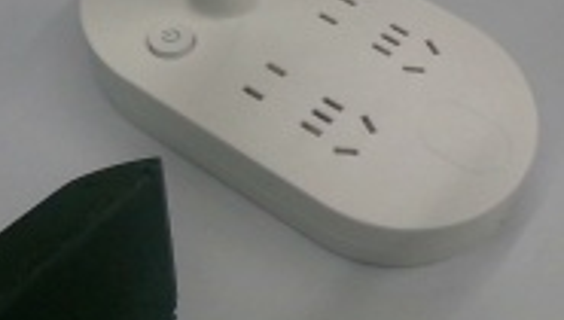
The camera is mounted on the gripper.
Prompt: Compare the depth of the spot at (50,239) and the round power button at (166,41); which is closer to the camera? Answer in JSON.
Response: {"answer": "spot at (50,239)"}

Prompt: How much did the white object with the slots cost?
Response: The photo doesn't show its price, so I can't tell.

Prompt: What is the distance between the spot at (507,89) and the round power button at (166,41), measured point to point (millimeters)? No need to be exact. Answer in JSON.
Response: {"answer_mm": 123}

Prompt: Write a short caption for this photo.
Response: White power strip on a pale surface

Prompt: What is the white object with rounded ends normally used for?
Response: Plugging in electrical devices

